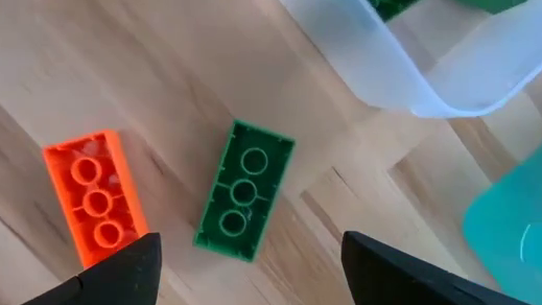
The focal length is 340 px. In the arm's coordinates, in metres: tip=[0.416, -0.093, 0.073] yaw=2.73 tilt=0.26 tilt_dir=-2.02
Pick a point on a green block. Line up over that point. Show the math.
Green block: pixel (244, 191)
Spot straight below the gripper: (243, 214)
Error right in the picture ≈ 0.001 m
Error up in the picture ≈ 0.011 m
Picture right, in the arm's axes = (cos(yaw), sin(yaw)) = (cos(2.73), sin(2.73)) = (-0.916, 0.400)
Picture up, in the arm's axes = (-sin(yaw), cos(yaw)) = (-0.400, -0.916)
Move = error right × picture right + error up × picture up = 0.001 × (-0.916, 0.400) + 0.011 × (-0.400, -0.916) = (-0.005, -0.010) m
Target = tip + move = (0.416, -0.093) + (-0.005, -0.010) = (0.411, -0.103) m
Length of the move = √((-0.005)² + (-0.010)²) = 0.011 m
Lined up before moving (within 0.02 m)? 0.011 < 0.02, so yes
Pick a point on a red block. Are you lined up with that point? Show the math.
Red block: pixel (95, 203)
Spot straight below the gripper: (243, 214)
Error right in the picture ≈ -0.072 m
Error up in the picture ≈ 0.006 m
Picture right, in the arm's axes = (cos(yaw), sin(yaw)) = (cos(2.73), sin(2.73)) = (-0.916, 0.400)
Picture up, in the arm's axes = (-sin(yaw), cos(yaw)) = (-0.400, -0.916)
Move = error right × picture right + error up × picture up = -0.072 × (-0.916, 0.400) + 0.006 × (-0.400, -0.916) = (0.064, -0.034) m
Target = tip + move = (0.416, -0.093) + (0.064, -0.034) = (0.480, -0.127) m
Length of the move = √(0.064² + (-0.034)²) = 0.072 m
Lined up (within 0.02 m)? 0.072 ≥ 0.02, so no
